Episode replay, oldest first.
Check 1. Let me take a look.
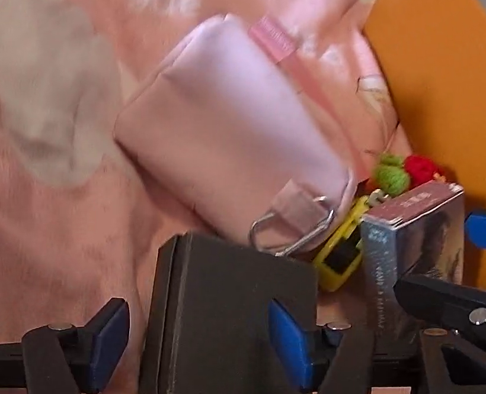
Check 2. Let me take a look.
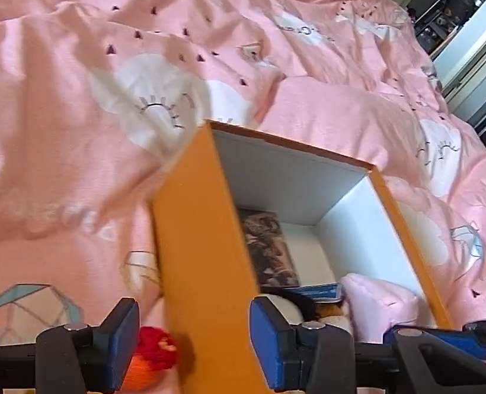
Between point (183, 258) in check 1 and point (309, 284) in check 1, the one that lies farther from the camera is point (309, 284) in check 1.
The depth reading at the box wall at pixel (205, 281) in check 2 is thirty-one centimetres.
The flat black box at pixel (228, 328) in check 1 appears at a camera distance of fifteen centimetres.
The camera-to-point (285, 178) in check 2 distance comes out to forty-four centimetres.
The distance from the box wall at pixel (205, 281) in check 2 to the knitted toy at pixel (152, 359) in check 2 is seven centimetres.
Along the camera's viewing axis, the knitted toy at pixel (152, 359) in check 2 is twenty-nine centimetres out.
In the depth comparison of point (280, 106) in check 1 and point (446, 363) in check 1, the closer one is point (446, 363) in check 1.
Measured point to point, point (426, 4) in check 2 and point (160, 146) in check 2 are four hundred eighty-eight centimetres apart.
